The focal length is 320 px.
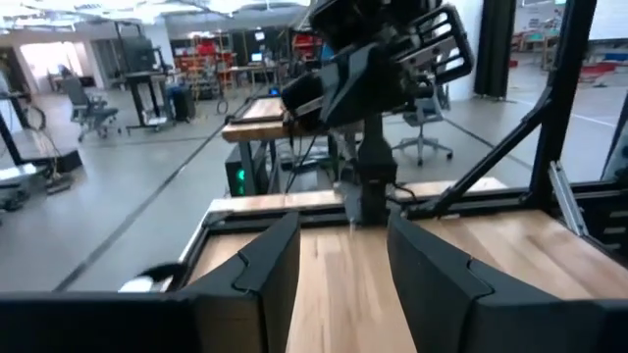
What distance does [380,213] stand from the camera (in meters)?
0.679

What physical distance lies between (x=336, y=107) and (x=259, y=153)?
1.867 m

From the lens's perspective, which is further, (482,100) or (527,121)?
(482,100)

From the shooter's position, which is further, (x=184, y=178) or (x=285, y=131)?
(x=184, y=178)

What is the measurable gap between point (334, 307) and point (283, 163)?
7.777 ft

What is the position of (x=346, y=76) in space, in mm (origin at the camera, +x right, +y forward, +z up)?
(28, 293, 94)

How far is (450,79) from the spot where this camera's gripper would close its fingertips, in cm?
21.7

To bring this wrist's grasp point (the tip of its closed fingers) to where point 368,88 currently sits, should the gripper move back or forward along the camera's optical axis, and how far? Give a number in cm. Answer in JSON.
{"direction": "forward", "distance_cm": 16.1}

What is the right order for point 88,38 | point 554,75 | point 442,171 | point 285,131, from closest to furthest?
point 554,75 → point 285,131 → point 442,171 → point 88,38

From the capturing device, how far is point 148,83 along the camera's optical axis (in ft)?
17.659

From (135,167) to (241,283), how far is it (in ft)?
14.167

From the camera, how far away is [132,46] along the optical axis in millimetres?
5021

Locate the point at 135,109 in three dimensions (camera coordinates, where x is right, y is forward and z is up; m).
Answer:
(-3.314, 5.806, 1.286)

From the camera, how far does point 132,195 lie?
120.64 inches

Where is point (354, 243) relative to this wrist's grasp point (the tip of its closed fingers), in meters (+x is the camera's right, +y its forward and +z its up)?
(0.067, 0.521, -0.109)

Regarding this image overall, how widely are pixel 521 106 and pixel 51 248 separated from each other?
234.88 inches

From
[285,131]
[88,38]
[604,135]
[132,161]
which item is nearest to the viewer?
[285,131]

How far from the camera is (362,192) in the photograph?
2.220ft

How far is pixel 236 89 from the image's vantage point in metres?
5.876

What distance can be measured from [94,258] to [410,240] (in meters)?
2.608

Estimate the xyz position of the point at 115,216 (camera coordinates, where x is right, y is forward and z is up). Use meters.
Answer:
(-1.719, 2.699, -0.318)

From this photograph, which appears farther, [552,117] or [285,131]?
[285,131]

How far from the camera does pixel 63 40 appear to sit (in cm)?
510.9

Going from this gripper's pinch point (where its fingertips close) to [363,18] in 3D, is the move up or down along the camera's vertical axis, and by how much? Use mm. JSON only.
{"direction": "up", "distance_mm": 164}

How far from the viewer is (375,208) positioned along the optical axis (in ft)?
2.221

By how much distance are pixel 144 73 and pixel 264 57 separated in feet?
6.526

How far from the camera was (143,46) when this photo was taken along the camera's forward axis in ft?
16.864
